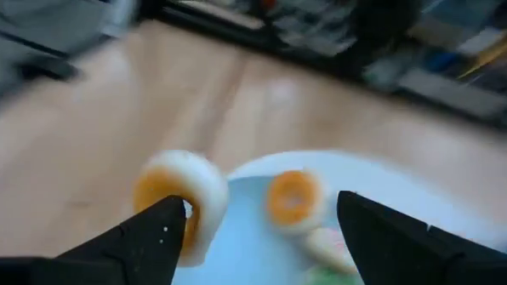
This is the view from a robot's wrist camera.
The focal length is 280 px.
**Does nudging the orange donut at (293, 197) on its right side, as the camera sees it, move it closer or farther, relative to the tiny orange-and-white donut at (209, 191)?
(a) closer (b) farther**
(a) closer

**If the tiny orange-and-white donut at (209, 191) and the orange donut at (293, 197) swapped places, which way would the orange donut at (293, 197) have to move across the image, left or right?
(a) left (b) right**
(a) left

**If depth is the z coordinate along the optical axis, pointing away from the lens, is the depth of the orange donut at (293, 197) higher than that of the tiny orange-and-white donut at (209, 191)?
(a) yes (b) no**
(a) yes

